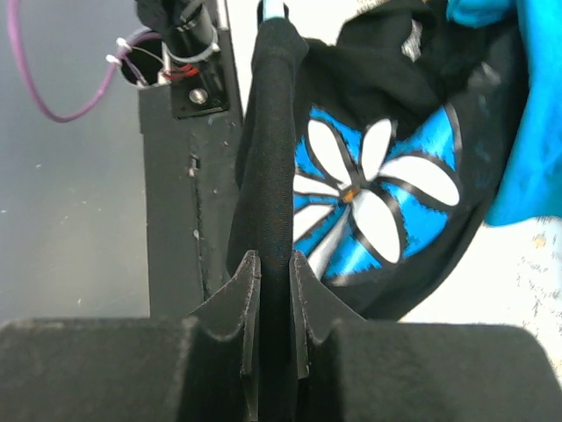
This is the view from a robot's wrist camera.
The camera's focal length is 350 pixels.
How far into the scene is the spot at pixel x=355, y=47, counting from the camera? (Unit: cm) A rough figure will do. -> ~38 cm
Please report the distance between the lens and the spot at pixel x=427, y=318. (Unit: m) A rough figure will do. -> ~0.32 m
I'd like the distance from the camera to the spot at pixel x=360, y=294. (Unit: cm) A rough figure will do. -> ~27 cm
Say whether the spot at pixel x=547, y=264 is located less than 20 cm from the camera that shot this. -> No
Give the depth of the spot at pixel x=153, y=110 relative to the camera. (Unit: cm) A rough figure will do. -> ~42 cm
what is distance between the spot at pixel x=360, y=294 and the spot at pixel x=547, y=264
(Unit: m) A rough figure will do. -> ~0.20 m
